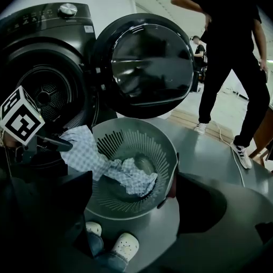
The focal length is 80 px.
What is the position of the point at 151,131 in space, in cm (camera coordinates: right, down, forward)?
(5.7, -2.0, 30.9)

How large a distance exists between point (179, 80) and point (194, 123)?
0.776m

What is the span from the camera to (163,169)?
11.45 inches

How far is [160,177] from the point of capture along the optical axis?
306mm

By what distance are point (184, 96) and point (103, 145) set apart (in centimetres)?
45.3

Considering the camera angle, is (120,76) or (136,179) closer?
(120,76)

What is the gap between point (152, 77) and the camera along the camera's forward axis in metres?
0.253

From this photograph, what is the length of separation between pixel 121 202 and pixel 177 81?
598 millimetres

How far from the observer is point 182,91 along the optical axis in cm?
29.8

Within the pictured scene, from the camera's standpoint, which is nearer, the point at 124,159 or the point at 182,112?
the point at 124,159

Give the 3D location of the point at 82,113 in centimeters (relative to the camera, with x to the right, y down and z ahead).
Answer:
(-24.9, -10.7, 31.9)

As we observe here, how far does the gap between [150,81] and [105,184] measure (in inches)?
20.91

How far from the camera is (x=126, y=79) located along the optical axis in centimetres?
23.4

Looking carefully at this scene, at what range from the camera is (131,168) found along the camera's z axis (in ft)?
1.337

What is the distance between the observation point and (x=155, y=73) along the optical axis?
245 mm

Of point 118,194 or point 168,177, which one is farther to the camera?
point 118,194

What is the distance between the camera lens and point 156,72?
0.801 ft

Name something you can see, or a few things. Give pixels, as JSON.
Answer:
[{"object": "standing person", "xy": [235, 70]}, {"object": "control knob", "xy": [68, 10]}]
